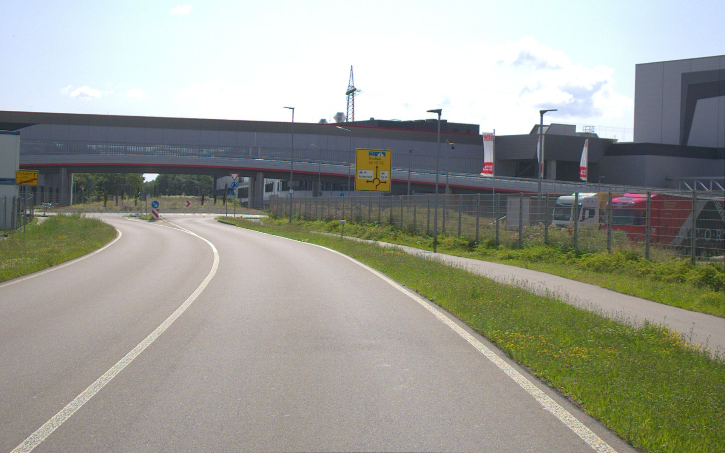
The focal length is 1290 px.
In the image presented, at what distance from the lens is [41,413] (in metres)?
9.44

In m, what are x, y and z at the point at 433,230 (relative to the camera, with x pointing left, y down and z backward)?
(-3.07, 0.36, -54.16)

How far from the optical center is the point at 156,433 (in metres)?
8.61

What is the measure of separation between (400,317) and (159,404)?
7.64m

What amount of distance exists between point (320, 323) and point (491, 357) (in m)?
3.93

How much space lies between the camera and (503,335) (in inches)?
567

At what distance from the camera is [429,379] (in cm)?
1128

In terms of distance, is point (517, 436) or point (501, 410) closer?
point (517, 436)

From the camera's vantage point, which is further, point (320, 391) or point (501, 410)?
point (320, 391)

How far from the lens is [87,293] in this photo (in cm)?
2165

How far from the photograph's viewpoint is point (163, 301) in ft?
65.1

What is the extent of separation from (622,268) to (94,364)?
20185 millimetres

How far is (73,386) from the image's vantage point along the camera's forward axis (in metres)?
10.7

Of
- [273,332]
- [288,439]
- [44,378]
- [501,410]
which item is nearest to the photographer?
[288,439]

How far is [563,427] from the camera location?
8944mm

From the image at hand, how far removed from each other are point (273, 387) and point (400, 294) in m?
10.9

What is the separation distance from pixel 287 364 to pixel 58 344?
3068mm

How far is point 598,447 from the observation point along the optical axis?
8.23 metres

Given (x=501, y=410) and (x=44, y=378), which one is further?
(x=44, y=378)

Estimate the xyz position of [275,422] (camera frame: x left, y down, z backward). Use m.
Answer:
(0.59, 1.39, -9.00)

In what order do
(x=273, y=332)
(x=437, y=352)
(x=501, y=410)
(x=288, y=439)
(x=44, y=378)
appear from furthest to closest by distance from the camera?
(x=273, y=332)
(x=437, y=352)
(x=44, y=378)
(x=501, y=410)
(x=288, y=439)

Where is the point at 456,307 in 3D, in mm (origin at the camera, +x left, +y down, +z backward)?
(-1395, 1234, -18734)

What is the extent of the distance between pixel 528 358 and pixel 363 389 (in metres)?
2.64
